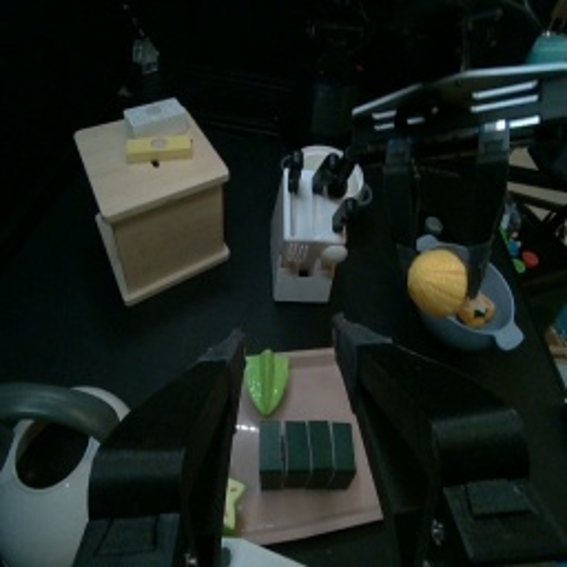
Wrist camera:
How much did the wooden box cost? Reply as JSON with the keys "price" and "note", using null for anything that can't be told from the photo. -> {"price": null, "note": "The photo doesn't show what the wooden box cost."}
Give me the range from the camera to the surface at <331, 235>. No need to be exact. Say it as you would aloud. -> fifteen inches
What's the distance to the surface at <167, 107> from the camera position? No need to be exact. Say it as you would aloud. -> seventeen inches
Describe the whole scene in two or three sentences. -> Several objects sit on a dark surface in dim light, including a light wooden box with a white block and a yellow block on top, and a white holder with black handles sticking out. A pale pinkish tray in front holds green pieces, with a rounded white container with a grey handle to its left. On the right, a second gripper holds a ridged yellow-orange object over a grey bowl.
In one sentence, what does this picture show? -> It shows a dark tabletop seen past black gripper fingers, with a wooden box, a white holder with black-handled items, a pale tray of green pieces and other objects on it.
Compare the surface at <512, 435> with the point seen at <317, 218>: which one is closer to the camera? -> the surface at <512, 435>
